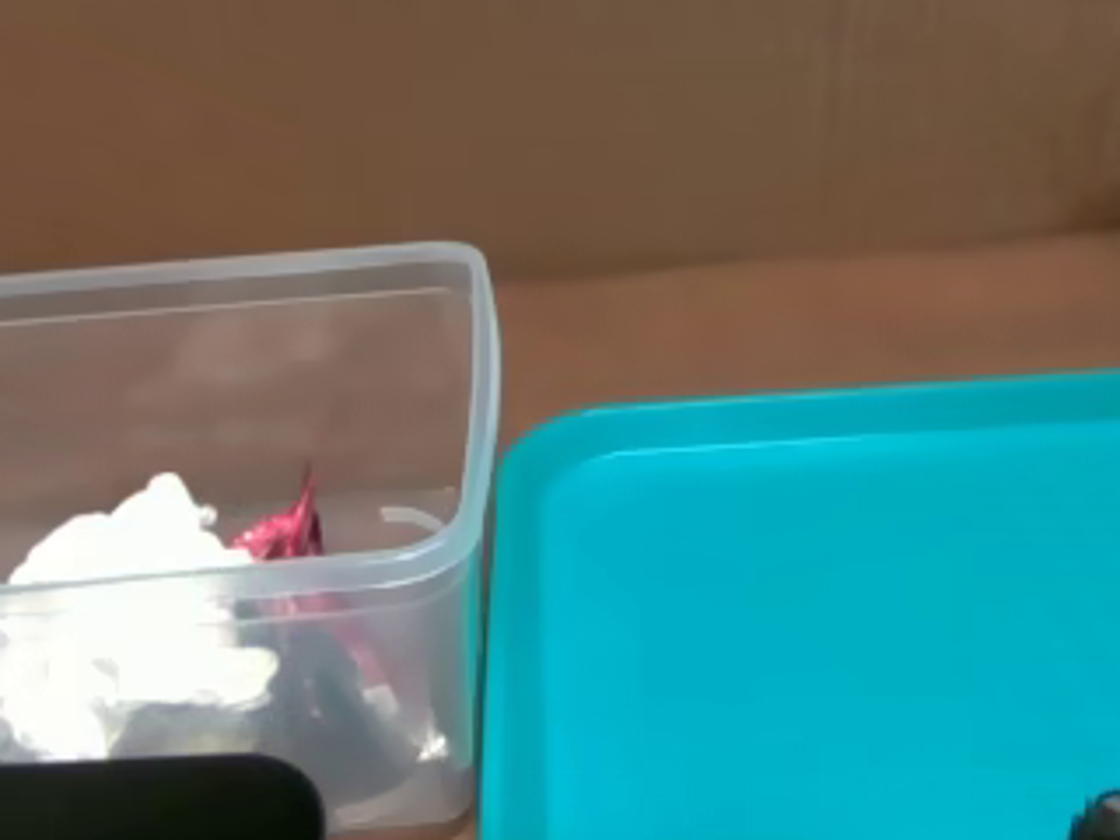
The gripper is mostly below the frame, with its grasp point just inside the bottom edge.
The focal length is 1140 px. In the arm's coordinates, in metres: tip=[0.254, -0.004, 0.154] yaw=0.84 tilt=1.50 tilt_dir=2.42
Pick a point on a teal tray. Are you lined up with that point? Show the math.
Teal tray: pixel (911, 673)
Where the gripper would land if lowered straight down: below the image
Gap right in the image: about 0.103 m
Gap up in the image: about 0.191 m
Image right, in the arm's axes = (cos(yaw), sin(yaw)) = (cos(0.84), sin(0.84)) = (0.667, 0.745)
Image up, in the arm's axes = (-sin(yaw), cos(yaw)) = (-0.745, 0.667)
Move = gap right * image right + gap up * image up = 0.103 * (0.667, 0.745) + 0.191 * (-0.745, 0.667) = (-0.074, 0.204) m
Target = tip + move = (0.254, -0.004) + (-0.074, 0.204) = (0.180, 0.200) m
Length of the move = sqrt((-0.074)^2 + 0.204^2) = 0.217 m
Lined up (within 0.02 m)? 0.217 >= 0.02, so no
